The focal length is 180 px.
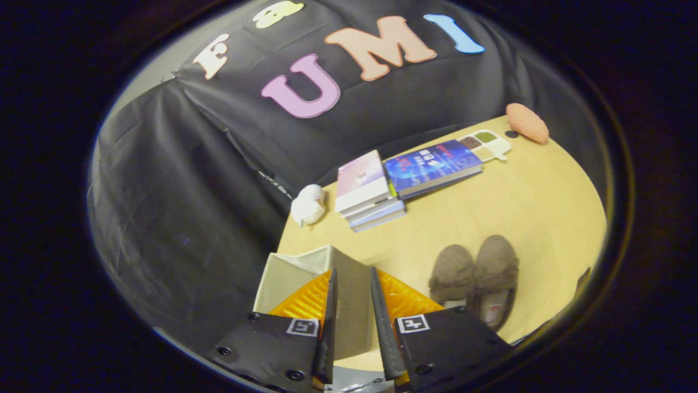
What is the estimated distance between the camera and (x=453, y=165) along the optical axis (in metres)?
0.418

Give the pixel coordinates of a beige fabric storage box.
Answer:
(287,275)

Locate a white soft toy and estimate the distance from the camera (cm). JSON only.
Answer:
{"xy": [308, 203], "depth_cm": 60.9}

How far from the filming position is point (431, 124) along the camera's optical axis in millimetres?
662

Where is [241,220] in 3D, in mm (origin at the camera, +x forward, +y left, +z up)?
(704, 510, -86)

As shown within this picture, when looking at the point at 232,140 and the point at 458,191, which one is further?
the point at 232,140

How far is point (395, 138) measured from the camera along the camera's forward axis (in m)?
0.746

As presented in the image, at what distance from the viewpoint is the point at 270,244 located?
79.8 centimetres

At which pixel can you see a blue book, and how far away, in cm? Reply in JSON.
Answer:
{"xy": [434, 166], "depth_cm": 44.7}

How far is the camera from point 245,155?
0.793 metres

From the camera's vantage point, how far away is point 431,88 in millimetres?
510

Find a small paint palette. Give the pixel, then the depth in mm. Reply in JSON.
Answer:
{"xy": [487, 144], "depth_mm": 436}

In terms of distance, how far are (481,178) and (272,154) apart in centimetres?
90.3

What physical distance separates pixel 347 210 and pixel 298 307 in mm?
384

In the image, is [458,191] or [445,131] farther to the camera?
[445,131]

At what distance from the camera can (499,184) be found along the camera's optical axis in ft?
1.125

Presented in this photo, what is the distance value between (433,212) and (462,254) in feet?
0.497

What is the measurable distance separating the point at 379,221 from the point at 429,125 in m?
0.554

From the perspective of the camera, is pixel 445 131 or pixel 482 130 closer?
pixel 482 130

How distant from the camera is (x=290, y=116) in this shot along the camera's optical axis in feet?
2.184

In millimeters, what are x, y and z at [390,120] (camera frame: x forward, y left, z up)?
(671, -156, 405)
